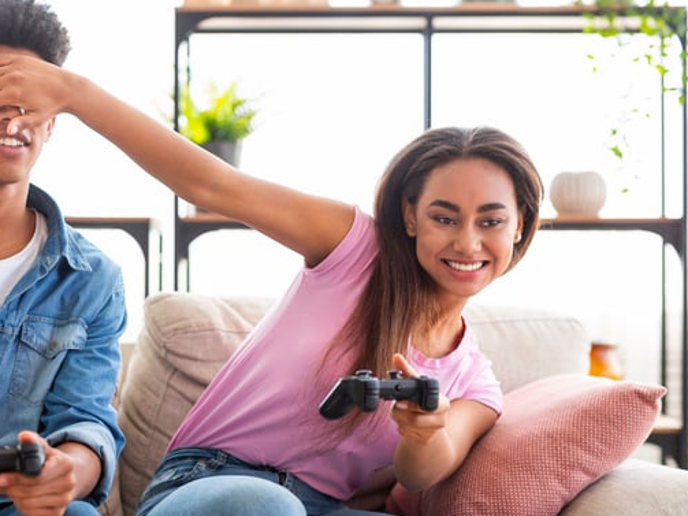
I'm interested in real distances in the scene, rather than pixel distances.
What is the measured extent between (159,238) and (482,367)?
140cm

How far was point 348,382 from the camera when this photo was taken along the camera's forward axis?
1360 millimetres

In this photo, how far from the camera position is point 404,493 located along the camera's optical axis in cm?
193

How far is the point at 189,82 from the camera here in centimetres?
293

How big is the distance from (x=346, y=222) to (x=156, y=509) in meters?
0.54

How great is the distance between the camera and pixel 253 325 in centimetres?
220

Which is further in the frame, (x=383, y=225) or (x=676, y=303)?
(x=676, y=303)

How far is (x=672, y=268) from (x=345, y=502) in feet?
5.50

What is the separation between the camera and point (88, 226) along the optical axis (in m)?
2.82

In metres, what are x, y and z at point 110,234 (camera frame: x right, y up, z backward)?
(-0.68, 0.07, -3.25)

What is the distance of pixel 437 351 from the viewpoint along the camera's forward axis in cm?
186

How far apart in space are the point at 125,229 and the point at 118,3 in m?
0.82

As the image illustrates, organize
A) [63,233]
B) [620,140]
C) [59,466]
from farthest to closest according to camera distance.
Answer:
[620,140] → [63,233] → [59,466]

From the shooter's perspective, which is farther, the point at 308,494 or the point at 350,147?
the point at 350,147

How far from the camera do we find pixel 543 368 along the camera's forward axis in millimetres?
2298

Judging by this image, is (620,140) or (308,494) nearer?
(308,494)

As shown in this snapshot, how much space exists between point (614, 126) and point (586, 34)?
29 centimetres

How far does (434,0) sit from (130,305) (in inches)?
49.8

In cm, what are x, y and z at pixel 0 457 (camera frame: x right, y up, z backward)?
(-37, -21, -118)

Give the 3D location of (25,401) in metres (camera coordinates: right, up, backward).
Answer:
(-0.47, -0.21, -1.62)

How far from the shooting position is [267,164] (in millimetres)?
3245

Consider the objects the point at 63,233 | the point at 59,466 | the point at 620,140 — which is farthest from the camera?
the point at 620,140

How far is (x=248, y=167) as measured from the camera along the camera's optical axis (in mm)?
3223
